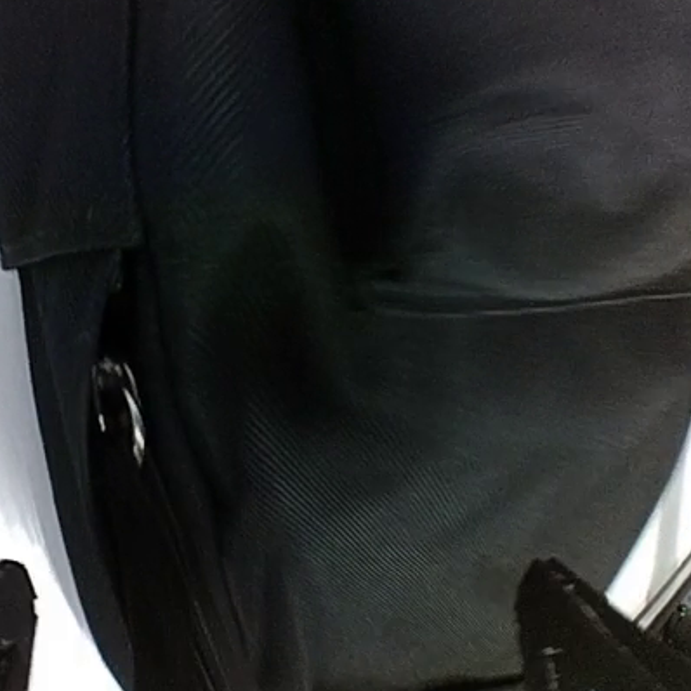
how far forward along the tool axis is the bag at pixel 361,176 relative to the finger tips
(in cm) A rough figure will do.
Roughly 7 cm.
Do I correct left or right to get aligned with the bag at pixel 361,176?
Right.
In the picture from the camera on the wrist, what's the up/down difference between the bag at pixel 361,176 and the gripper's direction line? (in cm) A rough figure will do.
5 cm up.
